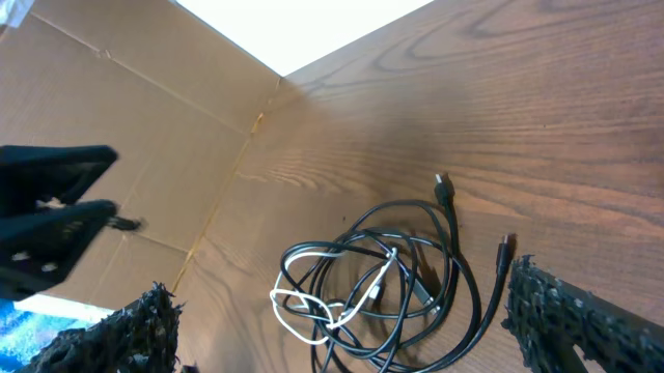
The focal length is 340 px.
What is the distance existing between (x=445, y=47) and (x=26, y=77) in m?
0.882

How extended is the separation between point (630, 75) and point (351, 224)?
0.311 metres

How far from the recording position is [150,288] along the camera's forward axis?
0.909m

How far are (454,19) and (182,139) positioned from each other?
0.740 metres

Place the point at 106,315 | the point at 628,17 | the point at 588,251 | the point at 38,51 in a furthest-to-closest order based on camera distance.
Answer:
the point at 106,315, the point at 38,51, the point at 628,17, the point at 588,251

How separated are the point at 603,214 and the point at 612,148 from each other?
0.053 meters

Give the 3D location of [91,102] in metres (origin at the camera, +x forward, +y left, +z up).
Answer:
(0.807, 0.574, 0.201)

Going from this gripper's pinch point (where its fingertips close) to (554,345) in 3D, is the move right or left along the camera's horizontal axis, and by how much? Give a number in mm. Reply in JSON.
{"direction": "right", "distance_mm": 55}

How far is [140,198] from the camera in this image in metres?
0.877

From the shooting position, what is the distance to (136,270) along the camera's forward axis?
34.96 inches

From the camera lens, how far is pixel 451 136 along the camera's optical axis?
1.236 ft

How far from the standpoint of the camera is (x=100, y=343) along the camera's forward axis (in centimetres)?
6.9

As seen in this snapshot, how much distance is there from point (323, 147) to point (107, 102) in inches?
23.34

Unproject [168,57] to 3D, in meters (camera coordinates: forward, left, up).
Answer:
(0.887, 0.425, 0.338)

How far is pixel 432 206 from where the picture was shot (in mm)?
355

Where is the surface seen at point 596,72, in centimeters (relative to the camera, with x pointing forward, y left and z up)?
(28.0, -22.5, 9.5)

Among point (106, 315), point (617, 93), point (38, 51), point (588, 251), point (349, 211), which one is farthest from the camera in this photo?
point (106, 315)

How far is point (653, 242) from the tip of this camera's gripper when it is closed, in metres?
0.228

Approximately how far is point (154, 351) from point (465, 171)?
31.9 centimetres

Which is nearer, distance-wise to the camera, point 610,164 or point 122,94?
point 610,164

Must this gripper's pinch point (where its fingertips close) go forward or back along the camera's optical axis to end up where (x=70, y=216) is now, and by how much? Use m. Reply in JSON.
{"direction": "forward", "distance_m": 0.138}

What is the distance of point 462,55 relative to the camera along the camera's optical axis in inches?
16.72

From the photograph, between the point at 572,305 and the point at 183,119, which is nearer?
the point at 572,305

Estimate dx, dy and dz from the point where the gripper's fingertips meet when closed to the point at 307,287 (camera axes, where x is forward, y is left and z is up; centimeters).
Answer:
(36.6, 2.9, -10.6)

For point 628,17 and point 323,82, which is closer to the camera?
point 628,17

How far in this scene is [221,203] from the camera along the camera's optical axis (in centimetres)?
95.2

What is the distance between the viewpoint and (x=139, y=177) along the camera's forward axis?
87.2 centimetres
